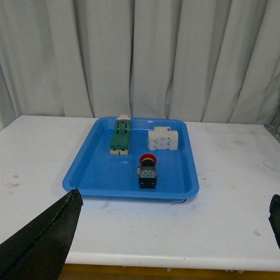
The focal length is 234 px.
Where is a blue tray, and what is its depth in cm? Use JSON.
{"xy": [90, 175], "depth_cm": 51.0}
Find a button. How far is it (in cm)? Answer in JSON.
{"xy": [148, 172], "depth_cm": 47.6}
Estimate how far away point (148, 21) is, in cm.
58.6
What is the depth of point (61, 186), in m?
0.484
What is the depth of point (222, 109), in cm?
72.3
